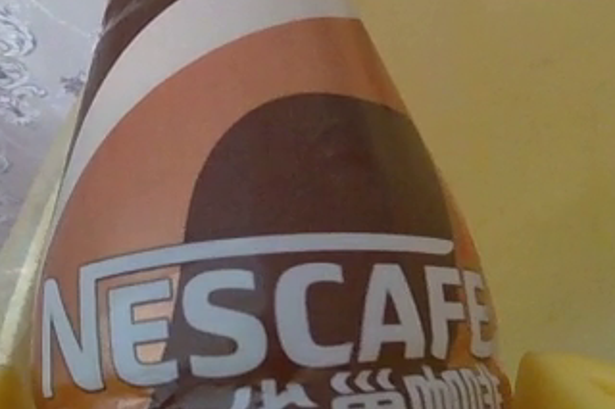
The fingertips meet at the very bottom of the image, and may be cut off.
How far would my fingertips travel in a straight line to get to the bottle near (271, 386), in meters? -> Looks like 0.024 meters.
